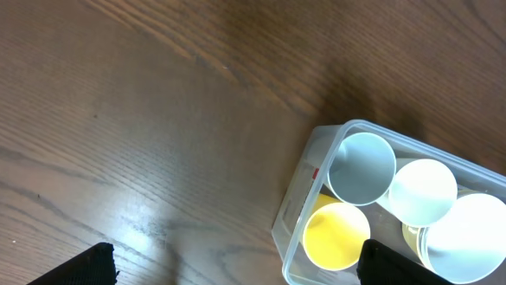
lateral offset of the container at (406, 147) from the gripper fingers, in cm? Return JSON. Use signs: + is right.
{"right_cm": 18.5}
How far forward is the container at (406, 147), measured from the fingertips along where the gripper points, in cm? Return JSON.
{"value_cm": 19.8}
